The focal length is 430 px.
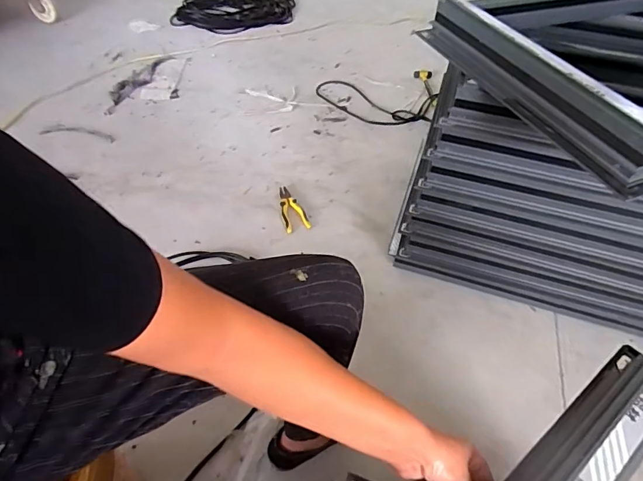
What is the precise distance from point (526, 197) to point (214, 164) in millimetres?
983

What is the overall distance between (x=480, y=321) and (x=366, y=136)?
823 mm

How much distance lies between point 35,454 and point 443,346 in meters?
0.847

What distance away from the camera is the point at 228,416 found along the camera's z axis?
2.881 feet

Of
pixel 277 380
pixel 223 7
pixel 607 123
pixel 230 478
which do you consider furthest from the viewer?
pixel 223 7

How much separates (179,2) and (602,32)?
1810 mm

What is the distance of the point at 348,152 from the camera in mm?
1513

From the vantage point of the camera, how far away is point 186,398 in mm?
473

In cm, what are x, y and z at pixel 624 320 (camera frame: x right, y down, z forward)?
(72.8, 19.2, 103.4)

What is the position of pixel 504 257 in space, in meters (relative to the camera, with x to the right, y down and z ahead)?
(0.441, 0.040, 1.036)

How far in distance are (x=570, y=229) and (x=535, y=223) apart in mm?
69

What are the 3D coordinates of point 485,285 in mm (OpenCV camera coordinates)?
(425, 117, 1114)

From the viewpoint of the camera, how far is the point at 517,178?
0.872 metres

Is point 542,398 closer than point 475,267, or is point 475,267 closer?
point 542,398

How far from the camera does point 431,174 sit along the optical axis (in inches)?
36.31

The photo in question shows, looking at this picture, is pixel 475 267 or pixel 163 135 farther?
pixel 163 135

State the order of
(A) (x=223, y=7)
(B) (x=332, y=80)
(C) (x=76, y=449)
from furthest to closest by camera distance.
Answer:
(A) (x=223, y=7)
(B) (x=332, y=80)
(C) (x=76, y=449)

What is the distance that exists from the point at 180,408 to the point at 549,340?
92.7 cm

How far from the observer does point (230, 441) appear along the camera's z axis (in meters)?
0.855

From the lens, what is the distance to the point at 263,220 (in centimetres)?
125.9

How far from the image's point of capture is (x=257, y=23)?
6.796 ft

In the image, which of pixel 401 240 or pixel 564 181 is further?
pixel 401 240

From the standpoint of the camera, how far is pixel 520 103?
2.369 feet
